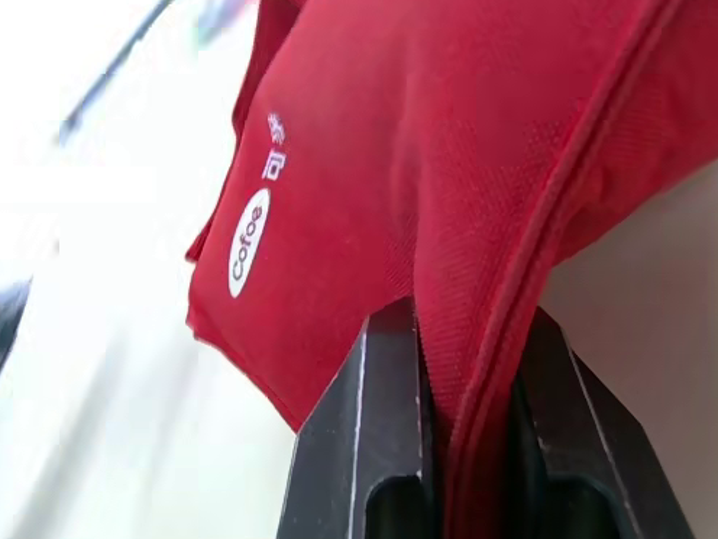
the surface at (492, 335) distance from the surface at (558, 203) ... 16 mm
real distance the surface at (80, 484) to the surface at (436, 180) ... 341 mm
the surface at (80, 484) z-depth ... 335 mm
